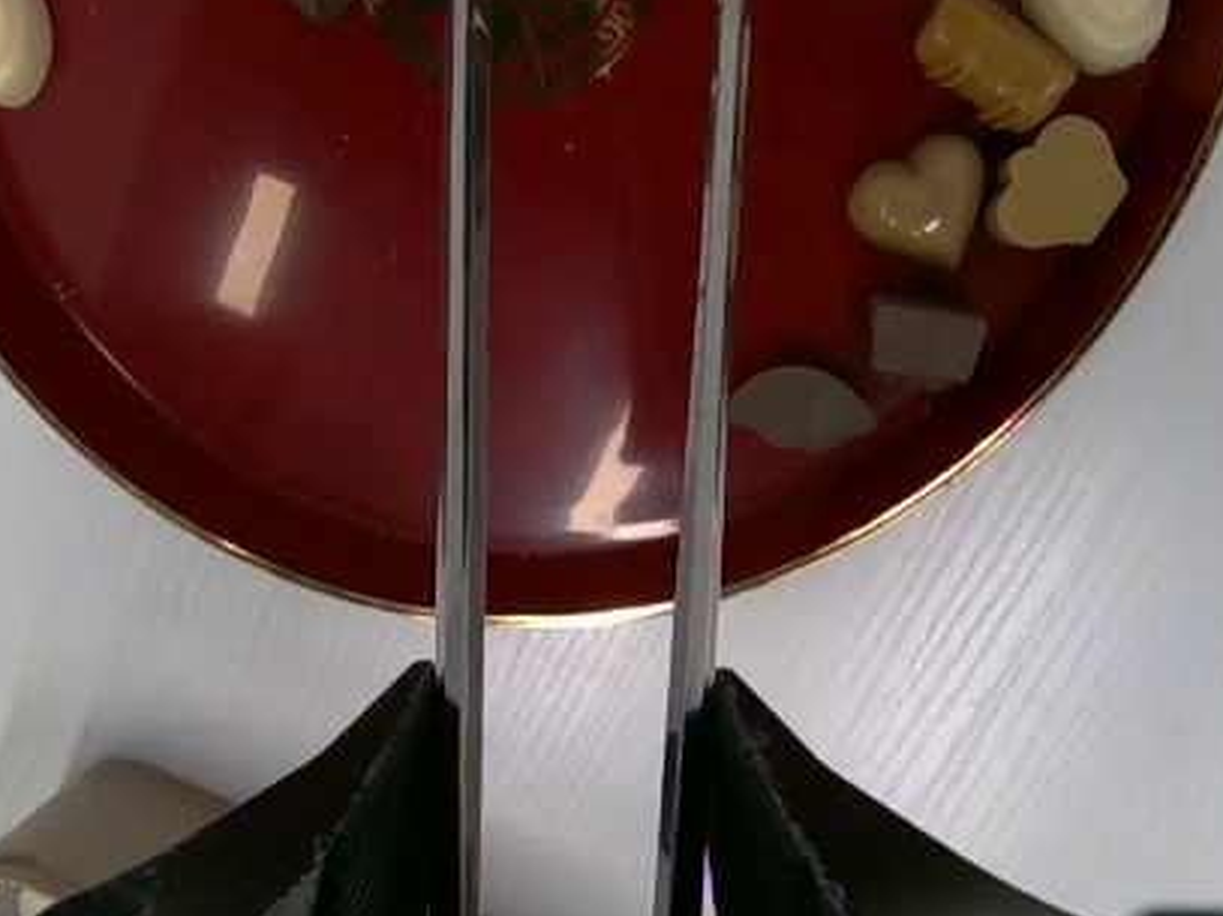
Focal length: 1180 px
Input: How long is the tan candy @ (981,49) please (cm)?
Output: Around 3.0 cm.
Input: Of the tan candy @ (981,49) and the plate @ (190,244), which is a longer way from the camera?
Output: The plate.
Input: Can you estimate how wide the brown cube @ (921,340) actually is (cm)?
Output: Around 2.2 cm.
